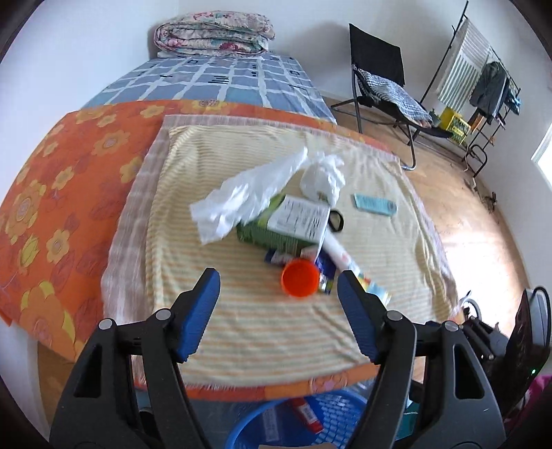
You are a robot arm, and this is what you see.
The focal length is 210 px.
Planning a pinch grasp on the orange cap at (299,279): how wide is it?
It's about 4.6 centimetres across.
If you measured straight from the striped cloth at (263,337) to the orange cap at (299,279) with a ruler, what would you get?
Around 8.2 centimetres, point to point.
